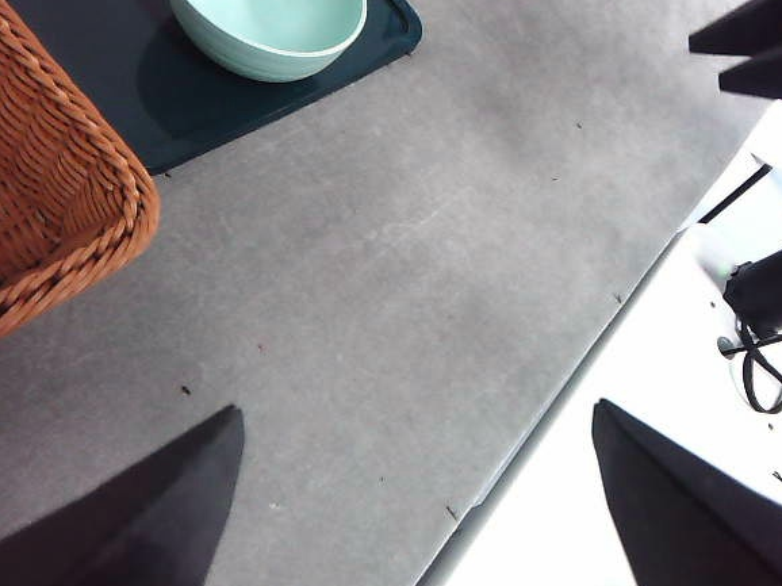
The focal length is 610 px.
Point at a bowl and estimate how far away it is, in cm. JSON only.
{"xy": [264, 3], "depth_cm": 42.3}
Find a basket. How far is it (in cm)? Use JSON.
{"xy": [52, 205], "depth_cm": 29.7}
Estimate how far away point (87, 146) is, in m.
0.274
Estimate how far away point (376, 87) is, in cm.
44.8
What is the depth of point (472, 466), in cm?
36.5
